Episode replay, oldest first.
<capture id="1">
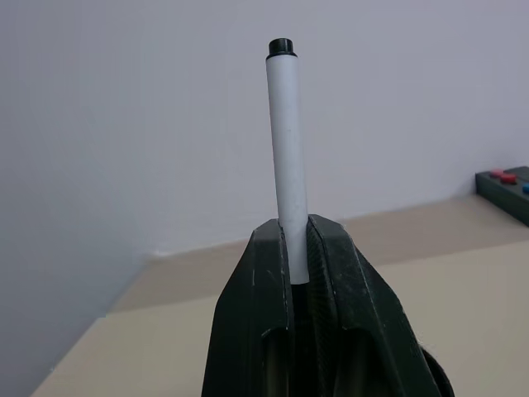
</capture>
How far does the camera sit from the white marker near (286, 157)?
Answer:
0.09 m
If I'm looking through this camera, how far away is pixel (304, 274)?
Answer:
0.09 m
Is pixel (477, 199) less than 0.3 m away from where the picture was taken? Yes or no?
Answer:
no
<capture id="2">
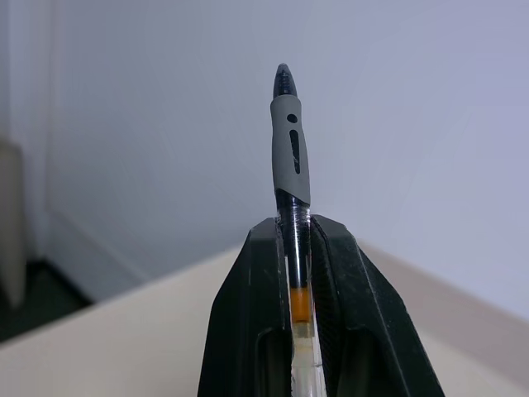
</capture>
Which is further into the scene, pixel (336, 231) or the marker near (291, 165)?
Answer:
the marker near (291, 165)
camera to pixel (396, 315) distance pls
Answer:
0.06 m
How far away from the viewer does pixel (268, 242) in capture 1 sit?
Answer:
0.08 m
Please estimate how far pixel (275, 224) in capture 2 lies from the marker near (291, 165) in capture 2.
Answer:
0.02 m
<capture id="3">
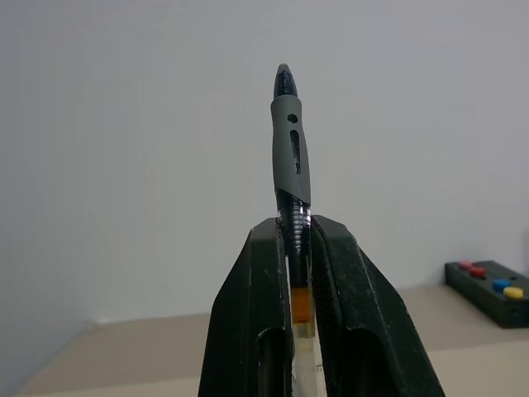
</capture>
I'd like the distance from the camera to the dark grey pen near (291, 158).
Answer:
0.10 m
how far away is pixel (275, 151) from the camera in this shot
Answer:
0.11 m
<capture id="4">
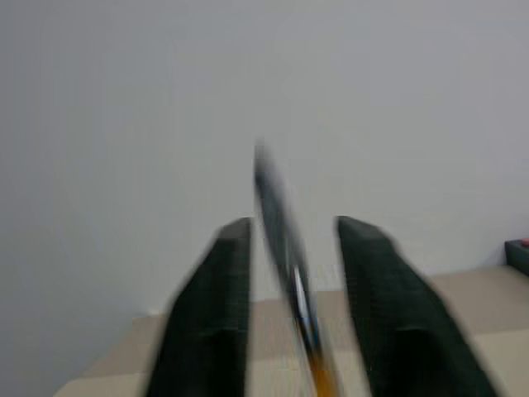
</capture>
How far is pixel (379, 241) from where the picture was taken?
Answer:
0.08 m
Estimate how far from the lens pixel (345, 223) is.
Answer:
0.09 m
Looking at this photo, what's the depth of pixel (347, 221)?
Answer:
0.09 m
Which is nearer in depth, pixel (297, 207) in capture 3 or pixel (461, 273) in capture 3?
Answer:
pixel (297, 207) in capture 3
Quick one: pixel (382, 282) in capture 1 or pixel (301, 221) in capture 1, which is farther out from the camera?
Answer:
pixel (301, 221) in capture 1
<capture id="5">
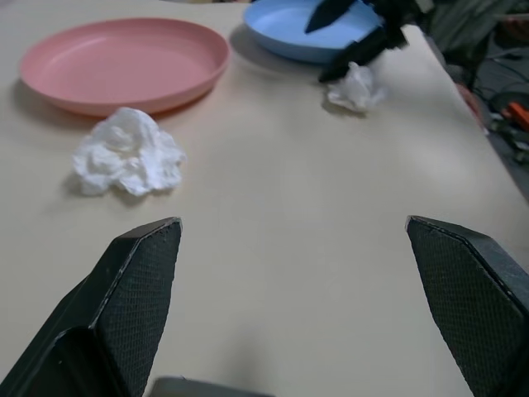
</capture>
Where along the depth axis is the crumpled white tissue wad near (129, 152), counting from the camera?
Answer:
0.22 m
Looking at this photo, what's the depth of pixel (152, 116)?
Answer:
0.28 m
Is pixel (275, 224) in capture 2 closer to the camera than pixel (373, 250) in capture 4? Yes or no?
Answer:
no
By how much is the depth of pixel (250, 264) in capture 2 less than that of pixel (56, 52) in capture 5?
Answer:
0.27 m
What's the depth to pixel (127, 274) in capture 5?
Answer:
0.06 m
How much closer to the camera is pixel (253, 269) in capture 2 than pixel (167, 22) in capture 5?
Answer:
0.31 m
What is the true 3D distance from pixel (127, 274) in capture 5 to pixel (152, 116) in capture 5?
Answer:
0.25 m
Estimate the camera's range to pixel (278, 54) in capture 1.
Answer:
0.09 m
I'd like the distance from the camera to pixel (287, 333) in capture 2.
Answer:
0.06 m
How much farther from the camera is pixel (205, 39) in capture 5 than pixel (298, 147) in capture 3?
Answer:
0.25 m
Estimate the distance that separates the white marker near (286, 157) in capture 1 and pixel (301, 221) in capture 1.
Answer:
0.02 m
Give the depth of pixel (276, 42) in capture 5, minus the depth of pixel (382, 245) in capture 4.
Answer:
0.27 m
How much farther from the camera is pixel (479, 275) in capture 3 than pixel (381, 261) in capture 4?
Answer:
0.46 m
